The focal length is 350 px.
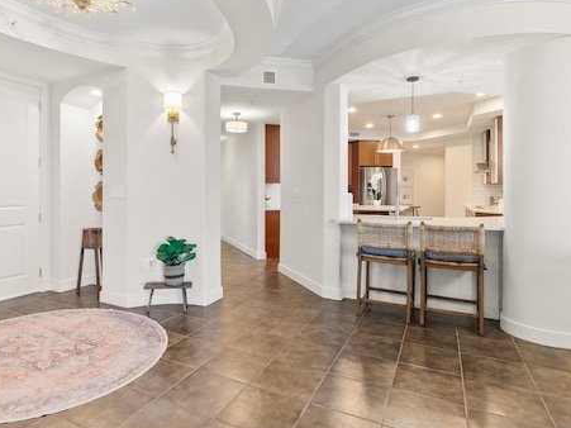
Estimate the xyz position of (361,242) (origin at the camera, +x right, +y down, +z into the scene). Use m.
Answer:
(0.76, 0.29, 3.71)

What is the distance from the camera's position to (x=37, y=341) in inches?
106

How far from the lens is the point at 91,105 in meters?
4.25

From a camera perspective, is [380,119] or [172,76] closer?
[172,76]

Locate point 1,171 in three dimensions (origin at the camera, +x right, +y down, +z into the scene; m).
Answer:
(-3.16, -0.47, 3.59)

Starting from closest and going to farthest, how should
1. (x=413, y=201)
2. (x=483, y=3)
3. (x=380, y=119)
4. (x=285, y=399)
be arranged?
(x=285, y=399)
(x=483, y=3)
(x=380, y=119)
(x=413, y=201)

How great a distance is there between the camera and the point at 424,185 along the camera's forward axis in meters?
11.0

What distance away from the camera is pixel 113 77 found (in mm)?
3576

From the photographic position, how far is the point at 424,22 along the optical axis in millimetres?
3082

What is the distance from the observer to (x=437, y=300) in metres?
3.78

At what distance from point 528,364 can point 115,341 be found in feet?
10.2

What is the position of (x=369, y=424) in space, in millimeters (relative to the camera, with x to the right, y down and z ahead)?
(430, 1115, 1956)

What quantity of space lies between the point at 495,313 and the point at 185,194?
333 cm

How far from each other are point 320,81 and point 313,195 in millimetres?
1367

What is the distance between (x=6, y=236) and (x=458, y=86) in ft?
17.7

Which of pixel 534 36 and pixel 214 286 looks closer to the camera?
pixel 534 36

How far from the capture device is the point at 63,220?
13.2 feet

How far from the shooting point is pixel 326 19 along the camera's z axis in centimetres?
317

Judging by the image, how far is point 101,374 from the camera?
89.3 inches

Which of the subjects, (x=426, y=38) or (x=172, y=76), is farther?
(x=172, y=76)

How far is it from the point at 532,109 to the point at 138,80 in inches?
144

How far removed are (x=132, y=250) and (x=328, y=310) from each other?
7.12 ft

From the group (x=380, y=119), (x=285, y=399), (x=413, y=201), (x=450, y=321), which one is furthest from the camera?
(x=413, y=201)
